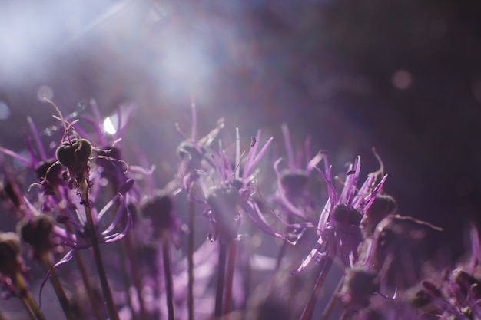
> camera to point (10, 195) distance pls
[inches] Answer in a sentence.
Its depth is about 5.1 inches.
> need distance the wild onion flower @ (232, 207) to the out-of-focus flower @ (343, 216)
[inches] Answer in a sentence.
It comes to 0.7 inches.
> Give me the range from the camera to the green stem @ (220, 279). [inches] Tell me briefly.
4.8 inches.
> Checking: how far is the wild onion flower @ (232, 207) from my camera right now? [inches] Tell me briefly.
4.7 inches from the camera.
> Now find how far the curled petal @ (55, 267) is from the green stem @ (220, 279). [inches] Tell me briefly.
Roughly 1.1 inches in a straight line.
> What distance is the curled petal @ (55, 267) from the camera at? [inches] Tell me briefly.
Roughly 4.9 inches.
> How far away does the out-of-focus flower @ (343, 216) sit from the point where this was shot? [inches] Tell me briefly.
4.5 inches.
